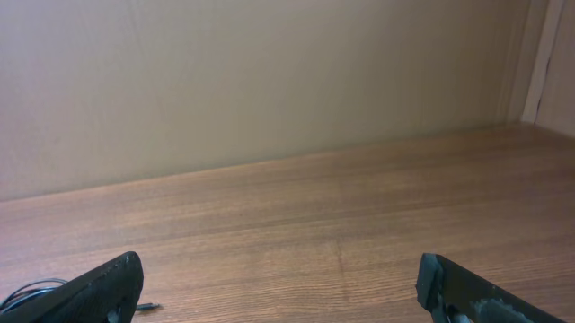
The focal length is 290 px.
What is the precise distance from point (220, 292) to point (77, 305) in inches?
11.28

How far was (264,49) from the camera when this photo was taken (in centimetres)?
55.7

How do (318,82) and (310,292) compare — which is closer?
(310,292)

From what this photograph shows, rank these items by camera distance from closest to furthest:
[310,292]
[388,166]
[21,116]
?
[310,292], [388,166], [21,116]

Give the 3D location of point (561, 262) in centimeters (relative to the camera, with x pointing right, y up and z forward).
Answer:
(28.5, -10.5, 29.8)

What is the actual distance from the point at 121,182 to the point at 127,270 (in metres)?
0.654

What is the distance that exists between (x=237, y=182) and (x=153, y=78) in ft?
0.863

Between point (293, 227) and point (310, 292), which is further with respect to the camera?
point (293, 227)

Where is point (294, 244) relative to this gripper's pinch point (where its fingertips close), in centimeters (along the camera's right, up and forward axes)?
(1.2, -7.5, 28.7)

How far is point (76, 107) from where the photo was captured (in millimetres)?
582

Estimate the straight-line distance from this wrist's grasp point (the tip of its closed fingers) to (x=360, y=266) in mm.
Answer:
266

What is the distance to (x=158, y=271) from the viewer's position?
0.371m

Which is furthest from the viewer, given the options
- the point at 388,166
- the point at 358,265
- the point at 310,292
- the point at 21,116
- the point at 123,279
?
the point at 21,116

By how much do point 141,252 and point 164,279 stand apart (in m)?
0.079

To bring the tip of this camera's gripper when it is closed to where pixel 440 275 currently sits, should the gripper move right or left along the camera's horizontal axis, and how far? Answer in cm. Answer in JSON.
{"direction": "right", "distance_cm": 4.6}

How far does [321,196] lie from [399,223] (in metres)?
0.130

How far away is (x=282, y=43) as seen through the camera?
0.554 metres

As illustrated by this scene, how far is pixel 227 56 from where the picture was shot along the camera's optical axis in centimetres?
55.8

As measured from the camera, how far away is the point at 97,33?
1.737 ft

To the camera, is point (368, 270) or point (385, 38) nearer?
point (368, 270)

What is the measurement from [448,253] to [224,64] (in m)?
0.483

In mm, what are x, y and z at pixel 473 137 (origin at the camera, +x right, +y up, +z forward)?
(386, 46, 590)

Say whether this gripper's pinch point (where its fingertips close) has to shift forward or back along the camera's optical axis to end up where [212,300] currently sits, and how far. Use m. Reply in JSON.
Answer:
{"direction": "forward", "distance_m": 0.224}

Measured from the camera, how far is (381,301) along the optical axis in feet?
0.945

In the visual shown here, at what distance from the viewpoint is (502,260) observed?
0.309m

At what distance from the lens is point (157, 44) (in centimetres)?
54.2

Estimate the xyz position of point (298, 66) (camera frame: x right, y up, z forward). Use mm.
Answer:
(27, 185, 574)
